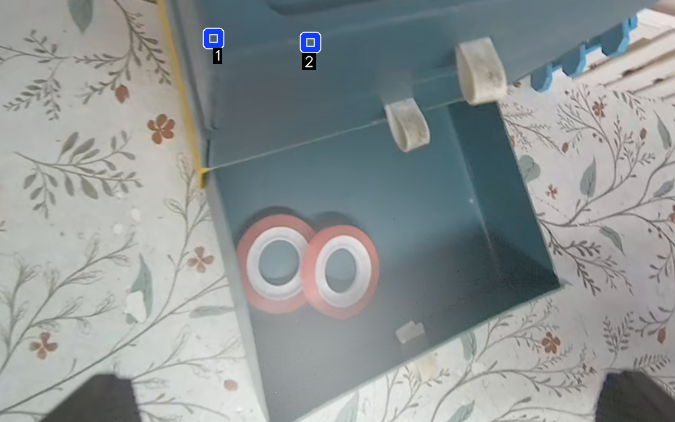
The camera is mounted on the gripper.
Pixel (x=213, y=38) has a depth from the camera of 11.7 centimeters.
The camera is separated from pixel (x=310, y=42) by 12.2 centimeters.
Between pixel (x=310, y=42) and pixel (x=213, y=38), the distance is 2.2 centimeters.
